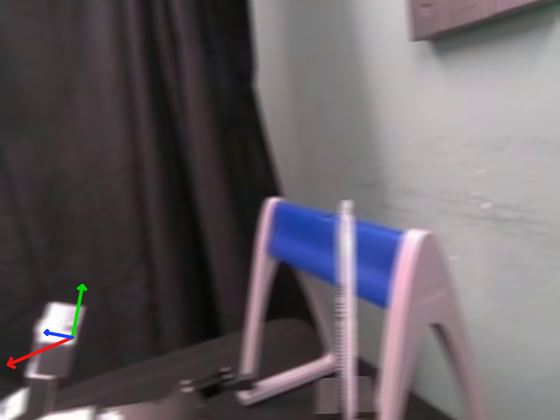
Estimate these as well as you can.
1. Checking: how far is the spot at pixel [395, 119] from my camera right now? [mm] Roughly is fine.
934 millimeters
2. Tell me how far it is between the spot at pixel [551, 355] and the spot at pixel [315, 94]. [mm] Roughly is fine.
802 millimeters
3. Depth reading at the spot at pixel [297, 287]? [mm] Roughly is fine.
1273 millimeters
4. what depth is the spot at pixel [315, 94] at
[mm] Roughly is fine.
1201 millimeters
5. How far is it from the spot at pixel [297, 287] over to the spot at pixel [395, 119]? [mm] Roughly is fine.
554 millimeters
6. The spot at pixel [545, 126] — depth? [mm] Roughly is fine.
639 millimeters
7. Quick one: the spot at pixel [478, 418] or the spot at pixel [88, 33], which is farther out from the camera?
the spot at pixel [88, 33]
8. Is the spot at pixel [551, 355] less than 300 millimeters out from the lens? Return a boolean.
false
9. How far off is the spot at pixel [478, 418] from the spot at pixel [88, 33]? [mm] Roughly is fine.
1171 millimeters
